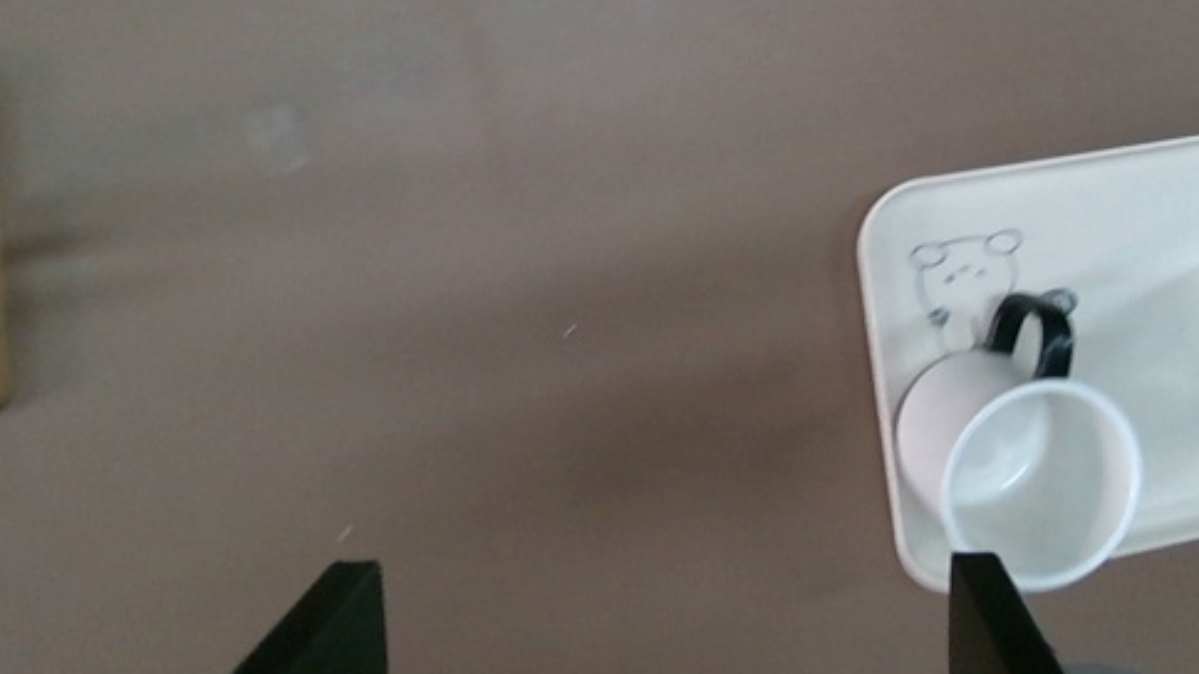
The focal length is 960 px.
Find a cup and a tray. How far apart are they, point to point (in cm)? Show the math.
Cup: pixel (1026, 464), depth ≈ 51.5 cm
Tray: pixel (1118, 229), depth ≈ 51.0 cm
Difference across the image ≈ 13.5 cm
Depth difference = 51.5 - 51.0 = 0.5 cm
Straight-line distance = √(difference across the image² + depth difference²) = √(13.5² + 0.5²) = 13.5 cm
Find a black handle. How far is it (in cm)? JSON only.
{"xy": [1014, 310], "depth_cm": 48.9}
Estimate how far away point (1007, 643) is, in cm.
12.1
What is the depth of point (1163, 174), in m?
0.510
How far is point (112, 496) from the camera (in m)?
0.446
